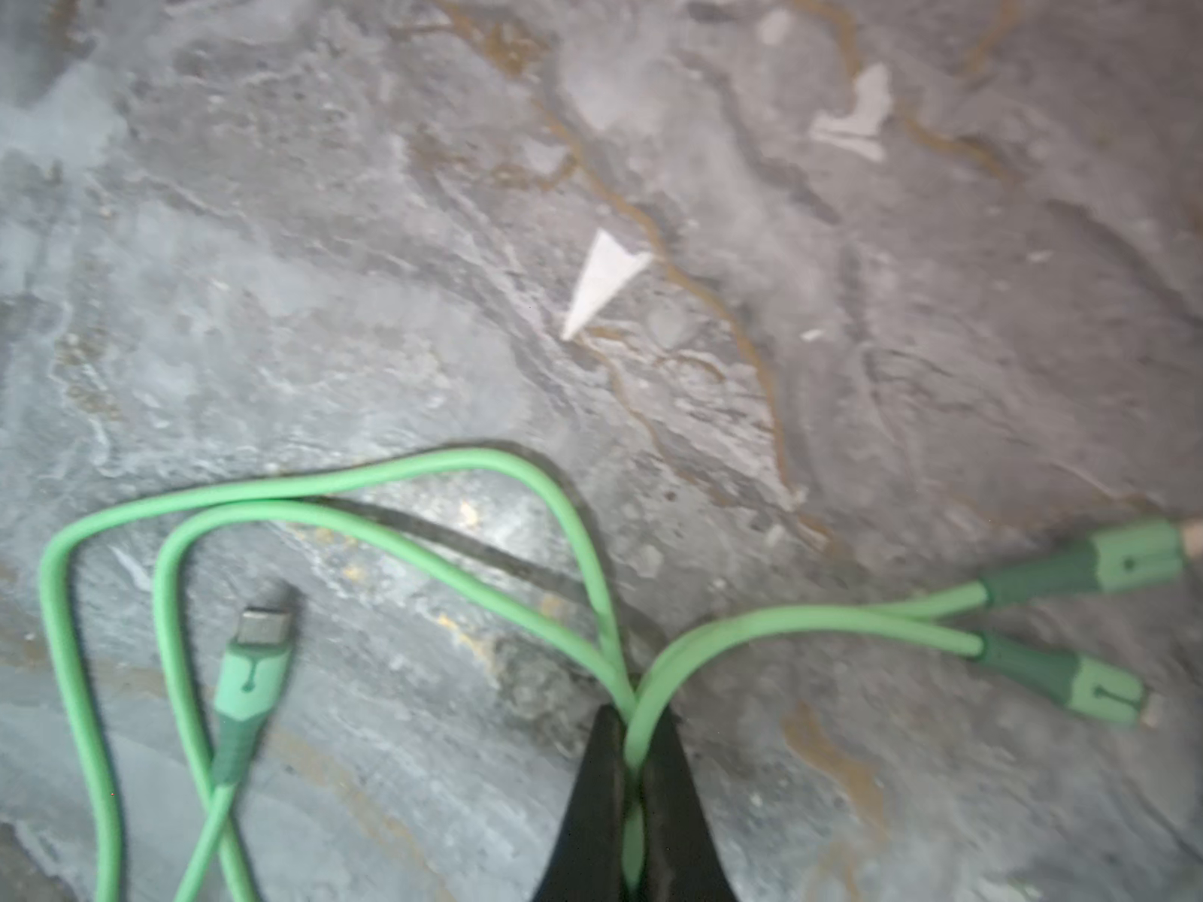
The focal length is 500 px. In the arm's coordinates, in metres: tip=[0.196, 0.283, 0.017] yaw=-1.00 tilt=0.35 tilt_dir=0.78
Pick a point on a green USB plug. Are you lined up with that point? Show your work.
Green USB plug: pixel (261, 649)
Going straight down, the gripper lands at: (642, 705)
Gap right in the image ≈ -0.077 m
Gap up in the image ≈ 0.010 m
Image right, in the arm's axes = (cos(yaw), sin(yaw)) = (cos(-1.00), sin(-1.00)) = (0.540, -0.841)
Image up, in the arm's axes = (-sin(yaw), cos(yaw)) = (0.841, 0.540)
Move = gap right * image right + gap up * image up = -0.077 * (0.540, -0.841) + 0.010 * (0.841, 0.540) = (-0.033, 0.070) m
Target = tip + move = (0.196, 0.283) + (-0.033, 0.070) = (0.163, 0.353) m
Distance to move = sqrt((-0.033)^2 + 0.070^2) = 0.077 m
Lined up (within 0.02 m)? 0.077 >= 0.02, so no
